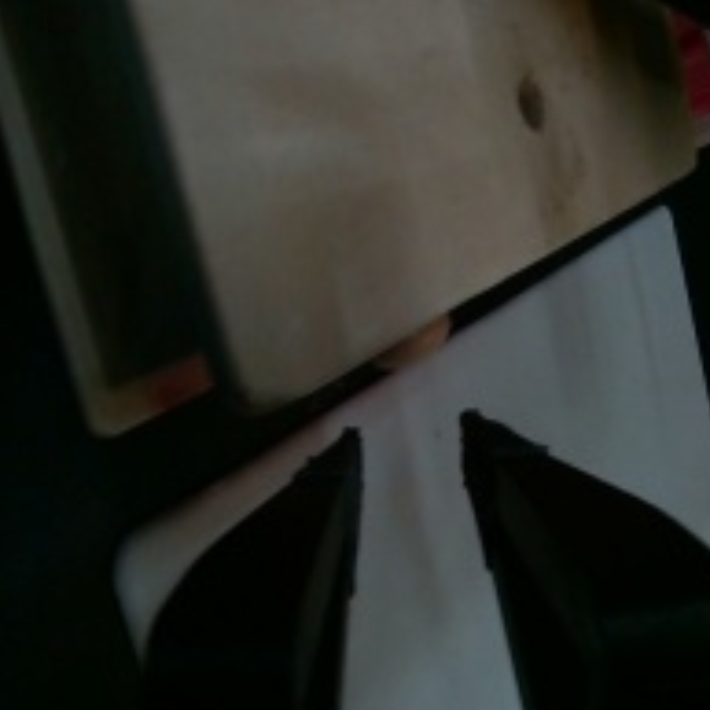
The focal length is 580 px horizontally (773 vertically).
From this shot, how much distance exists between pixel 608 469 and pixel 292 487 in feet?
0.673

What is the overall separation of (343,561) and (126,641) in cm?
7.7

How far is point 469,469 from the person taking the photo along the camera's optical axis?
0.449 ft

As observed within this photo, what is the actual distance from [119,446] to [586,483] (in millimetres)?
122

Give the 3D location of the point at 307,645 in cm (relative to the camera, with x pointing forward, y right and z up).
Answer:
(7.7, -0.6, -2.9)

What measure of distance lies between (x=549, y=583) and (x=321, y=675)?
0.044 m

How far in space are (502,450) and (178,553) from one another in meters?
0.096

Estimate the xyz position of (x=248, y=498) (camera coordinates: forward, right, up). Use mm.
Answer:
(174, -31, -32)

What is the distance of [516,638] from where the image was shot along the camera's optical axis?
10.9 cm

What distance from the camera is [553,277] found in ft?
0.833

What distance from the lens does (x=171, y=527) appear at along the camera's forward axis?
0.164 meters

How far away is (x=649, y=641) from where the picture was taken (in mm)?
69

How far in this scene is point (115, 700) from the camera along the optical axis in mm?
154

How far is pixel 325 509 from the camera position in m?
0.100

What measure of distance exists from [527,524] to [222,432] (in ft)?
0.347

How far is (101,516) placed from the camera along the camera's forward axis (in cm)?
15.7

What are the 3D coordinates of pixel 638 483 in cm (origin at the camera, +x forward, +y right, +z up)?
(27.7, 14.2, -4.9)

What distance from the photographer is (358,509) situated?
0.427 feet
